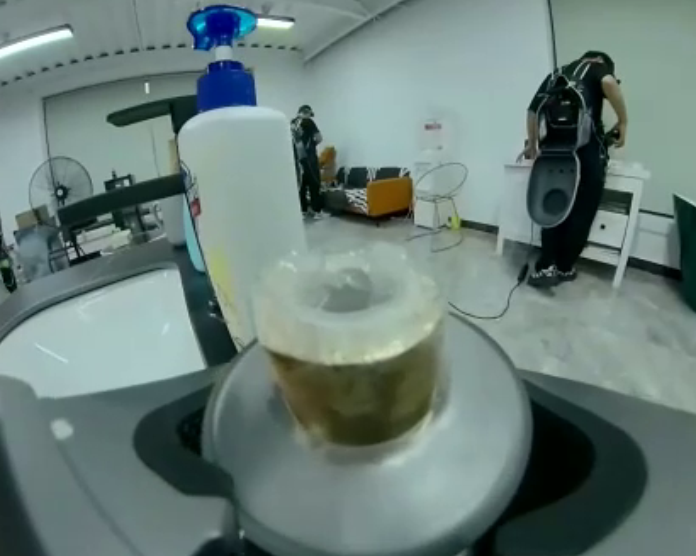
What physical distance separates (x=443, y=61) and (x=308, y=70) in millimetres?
3123

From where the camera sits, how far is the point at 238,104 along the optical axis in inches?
4.09

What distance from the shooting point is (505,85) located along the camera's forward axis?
171.5 centimetres

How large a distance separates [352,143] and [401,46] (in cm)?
164.8

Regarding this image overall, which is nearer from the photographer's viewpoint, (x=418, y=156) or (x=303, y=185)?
(x=418, y=156)

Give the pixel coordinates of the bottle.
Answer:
(345, 344)

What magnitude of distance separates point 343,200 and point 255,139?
3296mm

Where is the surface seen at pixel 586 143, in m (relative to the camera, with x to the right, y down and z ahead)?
(1.274, -0.704, 0.909)

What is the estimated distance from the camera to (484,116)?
6.573 feet

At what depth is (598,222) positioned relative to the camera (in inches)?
47.37

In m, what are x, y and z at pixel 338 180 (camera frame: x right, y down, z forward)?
(-0.186, -1.694, 4.266)

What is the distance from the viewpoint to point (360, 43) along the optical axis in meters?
2.819

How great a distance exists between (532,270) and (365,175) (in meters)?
2.828

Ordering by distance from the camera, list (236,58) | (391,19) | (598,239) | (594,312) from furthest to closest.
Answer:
(236,58) → (391,19) → (598,239) → (594,312)

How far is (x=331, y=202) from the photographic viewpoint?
3.492 meters

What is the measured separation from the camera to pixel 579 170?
0.957m

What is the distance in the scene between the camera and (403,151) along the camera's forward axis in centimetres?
300.2

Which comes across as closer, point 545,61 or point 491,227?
point 545,61
